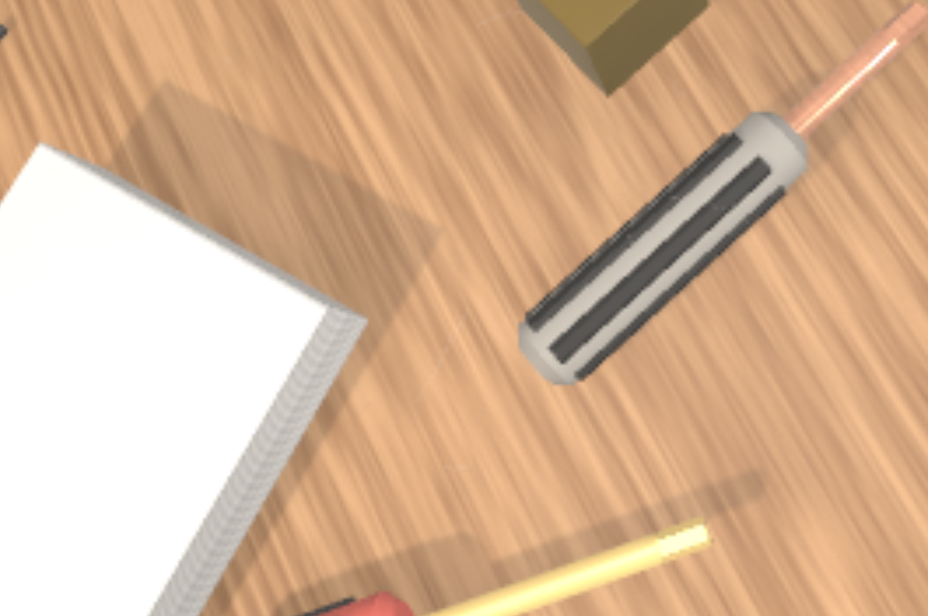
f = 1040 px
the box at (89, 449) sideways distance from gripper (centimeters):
left by 10.1
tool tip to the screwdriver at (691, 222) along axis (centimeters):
12.2
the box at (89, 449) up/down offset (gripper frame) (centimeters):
down by 8.5
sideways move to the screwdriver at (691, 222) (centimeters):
right by 2.3
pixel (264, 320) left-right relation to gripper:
left
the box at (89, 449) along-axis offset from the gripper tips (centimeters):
10.3
